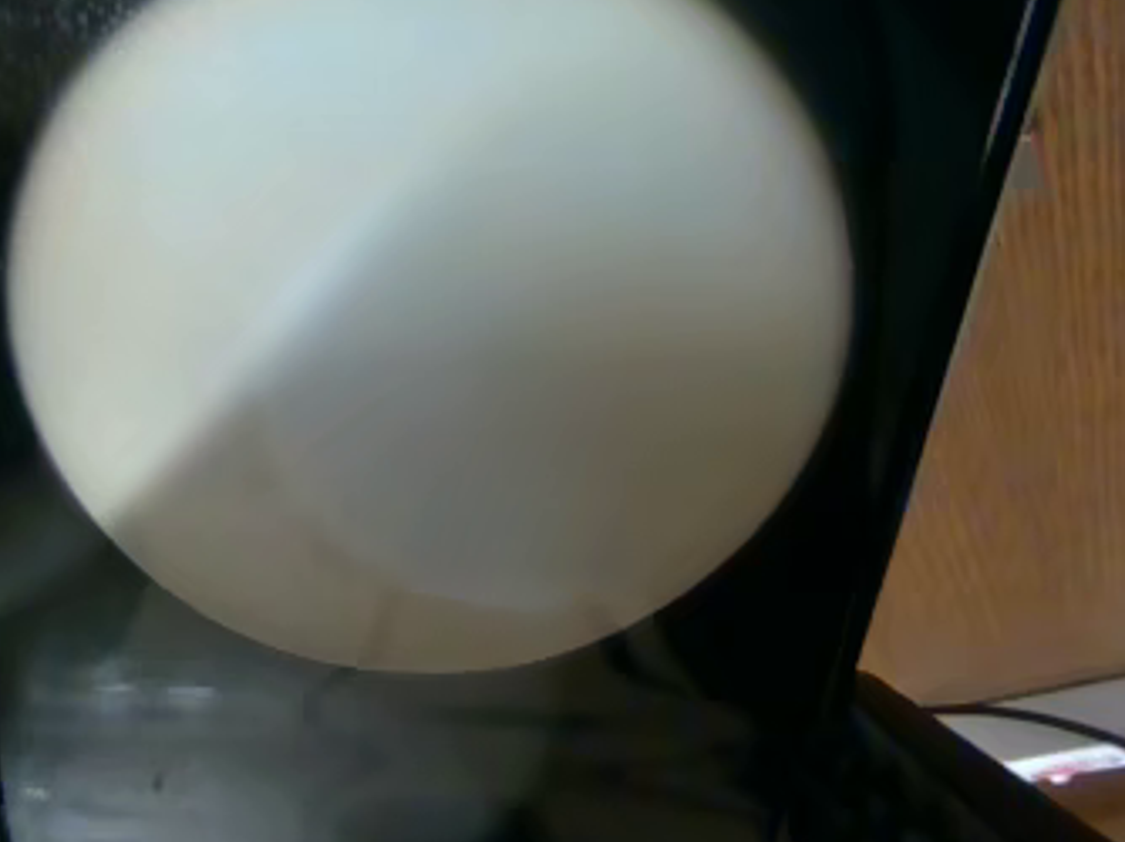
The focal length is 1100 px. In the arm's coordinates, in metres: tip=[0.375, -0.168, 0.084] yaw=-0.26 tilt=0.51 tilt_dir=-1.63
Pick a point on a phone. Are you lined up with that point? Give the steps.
Phone: pixel (250, 793)
Where the gripper would land: (401, 726)
Offset right in the image ≈ -0.014 m
Offset up in the image ≈ 0.001 m
Image right, in the arm's axes = (cos(yaw), sin(yaw)) = (cos(-0.26), sin(-0.26)) = (0.966, -0.257)
Image up, in the arm's axes = (-sin(yaw), cos(yaw)) = (0.257, 0.966)
Move = offset right * image right + offset up * image up = -0.014 * (0.966, -0.257) + 0.001 * (0.257, 0.966) = (-0.013, 0.005) m
Goal = tip + move = (0.375, -0.168) + (-0.013, 0.005) = (0.362, -0.163) m
Distance to move = sqrt((-0.013)^2 + 0.005^2) = 0.014 m
Lined up (within 0.02 m)? 0.014 < 0.02, so yes
